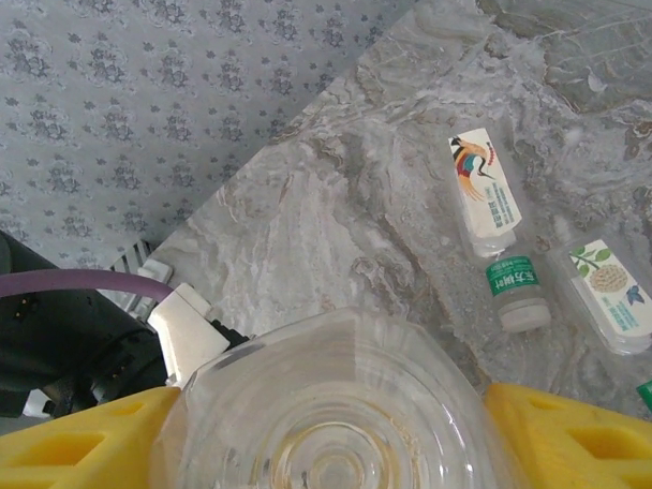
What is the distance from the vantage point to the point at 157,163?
681 millimetres

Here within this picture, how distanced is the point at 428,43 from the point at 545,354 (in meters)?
0.463

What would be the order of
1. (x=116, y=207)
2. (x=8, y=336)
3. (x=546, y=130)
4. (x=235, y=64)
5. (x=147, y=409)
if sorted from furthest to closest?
(x=116, y=207) > (x=235, y=64) > (x=546, y=130) > (x=8, y=336) > (x=147, y=409)

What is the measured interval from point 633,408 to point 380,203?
0.320 m

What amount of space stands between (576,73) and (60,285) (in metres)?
0.534

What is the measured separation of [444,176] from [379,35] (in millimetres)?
373

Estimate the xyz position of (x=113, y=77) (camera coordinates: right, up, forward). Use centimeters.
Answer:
(-29.2, 22.9, 57.6)

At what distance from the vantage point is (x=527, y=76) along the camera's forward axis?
1.628 ft

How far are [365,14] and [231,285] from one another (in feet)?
1.622

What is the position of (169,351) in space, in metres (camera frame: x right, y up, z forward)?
(-0.055, -0.037, 0.147)

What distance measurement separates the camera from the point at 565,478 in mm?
62

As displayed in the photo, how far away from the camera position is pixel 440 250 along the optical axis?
45.1cm

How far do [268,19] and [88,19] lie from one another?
241 mm

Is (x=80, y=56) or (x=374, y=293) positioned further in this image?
(x=80, y=56)

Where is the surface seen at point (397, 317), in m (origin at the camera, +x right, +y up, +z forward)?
(0.075, -0.078, 0.441)

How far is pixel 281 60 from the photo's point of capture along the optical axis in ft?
2.215

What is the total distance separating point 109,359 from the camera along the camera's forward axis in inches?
8.12

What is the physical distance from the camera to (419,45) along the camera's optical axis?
0.614 m

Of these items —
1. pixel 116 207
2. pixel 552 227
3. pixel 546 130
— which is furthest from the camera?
pixel 116 207

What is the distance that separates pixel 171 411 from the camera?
0.279 feet

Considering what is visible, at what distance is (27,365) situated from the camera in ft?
0.555

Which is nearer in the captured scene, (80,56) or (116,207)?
(80,56)

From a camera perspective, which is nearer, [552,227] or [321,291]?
[552,227]
